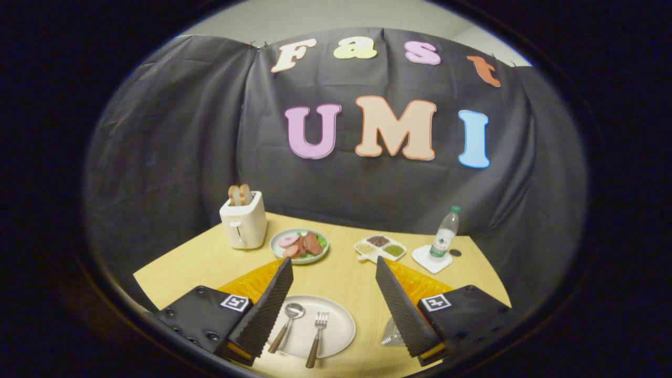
- How far is the surface at (412, 145) from me, looking through this camera? Use a full sentence.
- The estimated depth of the surface at (412, 145) from the camera is 65.6 cm.
- How far is the surface at (339, 119) from me, looking through this camera? Use a full sentence.
- The estimated depth of the surface at (339, 119) from the camera is 68.2 cm.
- How far is the surface at (263, 153) from me, looking through this camera? Use a full sentence.
- The estimated depth of the surface at (263, 153) from the camera is 79.5 cm.
- How far is the surface at (380, 160) from me, looking through this camera? Use a full sentence.
- The estimated depth of the surface at (380, 160) from the camera is 70.5 cm.
- How far is the surface at (320, 68) from me, looking through this camera? Use a full sentence.
- The estimated depth of the surface at (320, 68) from the camera is 60.9 cm.
- How far is the surface at (415, 254) from me, looking through this camera? Use a full sentence.
- The estimated depth of the surface at (415, 254) from the camera is 54.8 cm.
- Less than 8 cm from the camera: is that where the surface at (411, 276) is? Return a boolean.
- False
